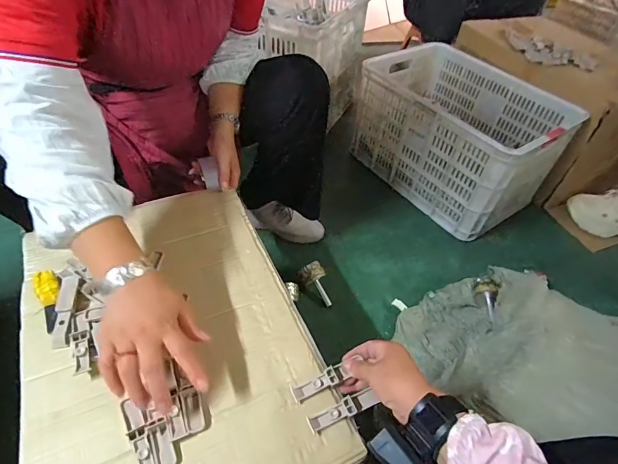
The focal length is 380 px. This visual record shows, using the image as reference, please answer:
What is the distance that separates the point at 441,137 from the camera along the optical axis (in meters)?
0.982

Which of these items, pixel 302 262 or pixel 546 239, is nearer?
pixel 302 262

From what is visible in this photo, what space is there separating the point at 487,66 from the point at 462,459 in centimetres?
115.6

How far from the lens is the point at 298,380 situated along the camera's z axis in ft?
1.572

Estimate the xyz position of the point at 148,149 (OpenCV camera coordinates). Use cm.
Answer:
(-31.3, -16.0, 74.1)

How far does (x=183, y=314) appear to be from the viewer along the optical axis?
451mm

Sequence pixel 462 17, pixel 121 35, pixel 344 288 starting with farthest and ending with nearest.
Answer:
pixel 462 17, pixel 344 288, pixel 121 35

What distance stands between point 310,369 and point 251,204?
56.0 centimetres

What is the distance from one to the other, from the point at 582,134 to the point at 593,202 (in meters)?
0.218

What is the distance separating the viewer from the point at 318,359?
50.5 cm

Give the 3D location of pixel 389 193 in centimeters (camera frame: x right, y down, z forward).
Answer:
(25.0, -12.2, 118.9)

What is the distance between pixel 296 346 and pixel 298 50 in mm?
847

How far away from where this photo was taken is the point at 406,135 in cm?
108.2

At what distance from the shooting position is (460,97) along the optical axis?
1.249 meters

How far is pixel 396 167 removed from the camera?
3.808 feet

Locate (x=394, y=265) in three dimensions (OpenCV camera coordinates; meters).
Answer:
(0.224, 0.087, 1.001)

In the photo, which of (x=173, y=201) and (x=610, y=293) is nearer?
(x=173, y=201)

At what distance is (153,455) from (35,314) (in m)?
0.266

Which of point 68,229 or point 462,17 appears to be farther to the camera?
point 462,17

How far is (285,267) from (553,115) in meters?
0.830

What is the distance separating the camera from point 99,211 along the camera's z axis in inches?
17.19

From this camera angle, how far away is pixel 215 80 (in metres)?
0.740

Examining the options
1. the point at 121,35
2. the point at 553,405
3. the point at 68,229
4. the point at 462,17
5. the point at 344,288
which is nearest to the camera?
the point at 68,229
